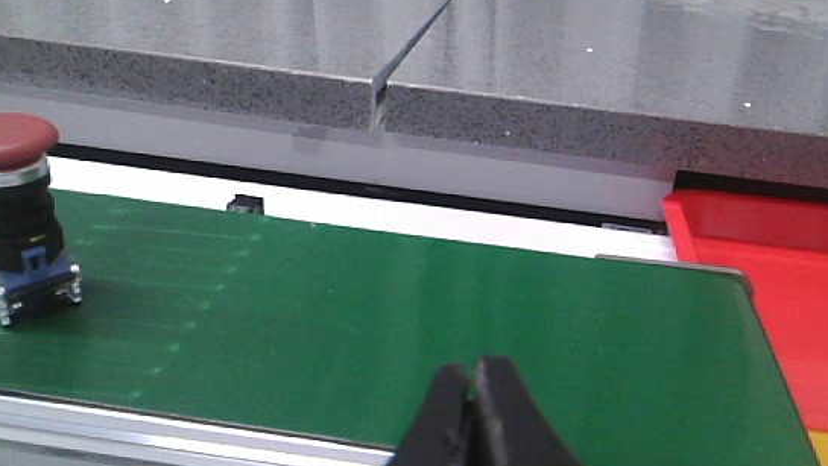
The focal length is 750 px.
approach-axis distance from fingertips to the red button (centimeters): 17
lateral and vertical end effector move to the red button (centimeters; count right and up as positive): (-17, +0)
